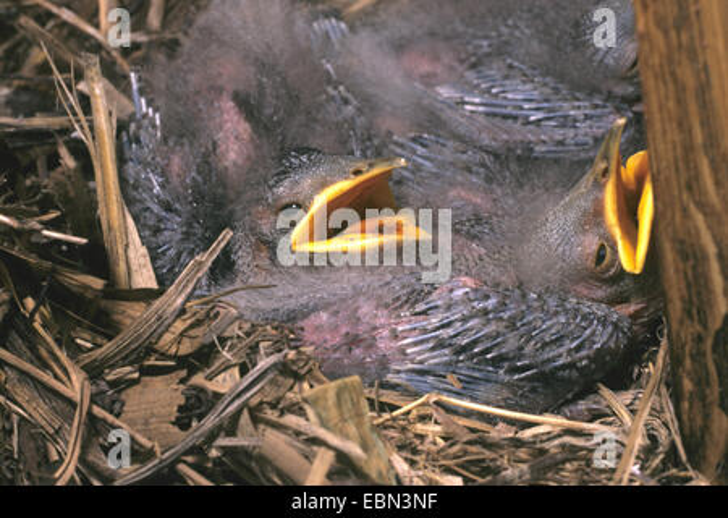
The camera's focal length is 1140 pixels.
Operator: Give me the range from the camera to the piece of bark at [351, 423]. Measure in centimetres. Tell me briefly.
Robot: I'd estimate 19.3 cm.
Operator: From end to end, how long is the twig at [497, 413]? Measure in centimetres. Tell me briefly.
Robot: My estimate is 4.4 cm.
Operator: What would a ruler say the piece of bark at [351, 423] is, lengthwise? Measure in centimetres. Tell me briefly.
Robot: I'd put the piece of bark at [351, 423] at 2.0 cm.
